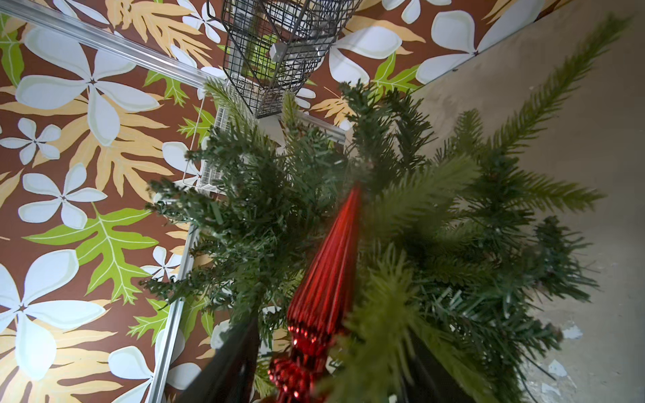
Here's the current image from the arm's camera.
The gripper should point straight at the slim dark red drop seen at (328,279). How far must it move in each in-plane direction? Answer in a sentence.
The move is 0.1 in to the right and 0.5 in up.

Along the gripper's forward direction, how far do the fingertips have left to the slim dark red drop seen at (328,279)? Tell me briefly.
Around 0.5 in forward.

